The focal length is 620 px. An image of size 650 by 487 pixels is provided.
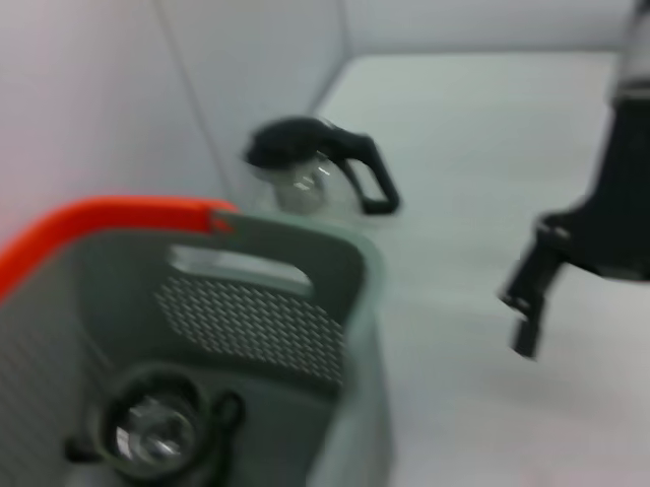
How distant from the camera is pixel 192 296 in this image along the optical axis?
1.527 feet

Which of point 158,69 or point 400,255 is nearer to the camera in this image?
point 158,69

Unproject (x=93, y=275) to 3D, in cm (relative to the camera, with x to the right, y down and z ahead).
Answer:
(-16.2, 2.1, 45.0)

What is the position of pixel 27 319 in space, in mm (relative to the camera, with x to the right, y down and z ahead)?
(-195, 49, 419)

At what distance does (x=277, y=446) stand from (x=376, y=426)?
0.12 meters

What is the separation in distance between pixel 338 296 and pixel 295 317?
54mm

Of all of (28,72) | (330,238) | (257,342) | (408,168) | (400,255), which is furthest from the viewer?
(408,168)

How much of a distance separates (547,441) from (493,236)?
0.21 meters

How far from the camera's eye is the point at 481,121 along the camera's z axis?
731mm

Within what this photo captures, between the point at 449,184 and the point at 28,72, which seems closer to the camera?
the point at 28,72

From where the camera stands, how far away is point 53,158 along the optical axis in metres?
0.43

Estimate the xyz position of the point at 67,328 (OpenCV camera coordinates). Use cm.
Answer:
(-18.0, 5.9, 44.8)

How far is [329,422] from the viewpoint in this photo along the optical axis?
0.47 meters

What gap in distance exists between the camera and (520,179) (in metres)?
0.64

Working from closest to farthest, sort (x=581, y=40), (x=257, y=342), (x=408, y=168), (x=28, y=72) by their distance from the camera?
(x=28, y=72), (x=257, y=342), (x=408, y=168), (x=581, y=40)

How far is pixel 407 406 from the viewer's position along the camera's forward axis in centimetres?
47.8

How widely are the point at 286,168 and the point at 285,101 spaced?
0.22 metres

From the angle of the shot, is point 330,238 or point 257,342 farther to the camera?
point 257,342

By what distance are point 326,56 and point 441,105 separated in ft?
0.59

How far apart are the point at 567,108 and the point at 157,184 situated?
47.0 centimetres

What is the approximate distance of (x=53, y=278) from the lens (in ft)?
1.41

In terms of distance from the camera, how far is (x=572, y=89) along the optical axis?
2.424ft

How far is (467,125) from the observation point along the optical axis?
0.73m
